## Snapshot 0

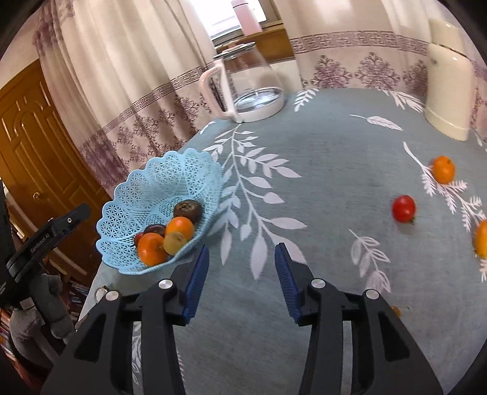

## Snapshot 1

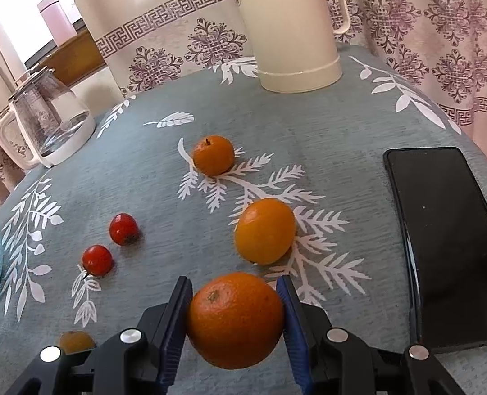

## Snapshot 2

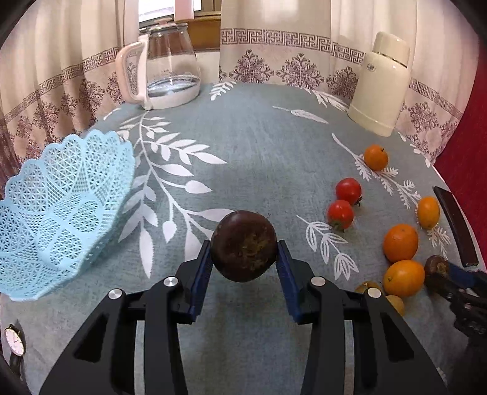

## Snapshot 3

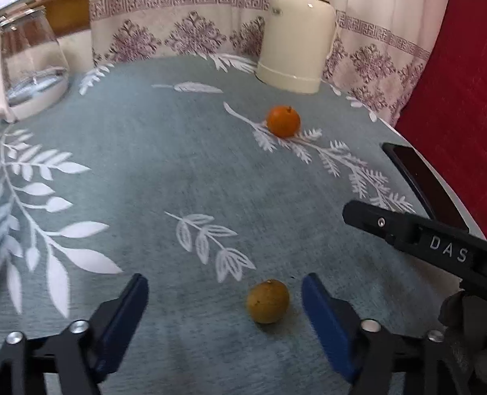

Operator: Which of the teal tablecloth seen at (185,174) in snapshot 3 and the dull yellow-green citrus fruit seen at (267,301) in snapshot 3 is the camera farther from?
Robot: The teal tablecloth lies farther out.
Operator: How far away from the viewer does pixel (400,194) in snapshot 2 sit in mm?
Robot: Close to 202 mm.
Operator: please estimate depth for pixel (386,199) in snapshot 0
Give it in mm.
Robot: 170 mm or so.
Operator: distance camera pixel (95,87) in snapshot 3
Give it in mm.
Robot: Pixel (95,87) in snapshot 3 sits about 338 mm away.
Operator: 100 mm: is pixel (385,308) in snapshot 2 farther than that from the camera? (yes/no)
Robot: No
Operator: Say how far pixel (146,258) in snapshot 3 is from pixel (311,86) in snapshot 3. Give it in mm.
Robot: roughly 397 mm
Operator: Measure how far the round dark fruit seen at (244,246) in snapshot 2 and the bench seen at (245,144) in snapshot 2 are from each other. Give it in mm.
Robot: Best guess: 179 mm.
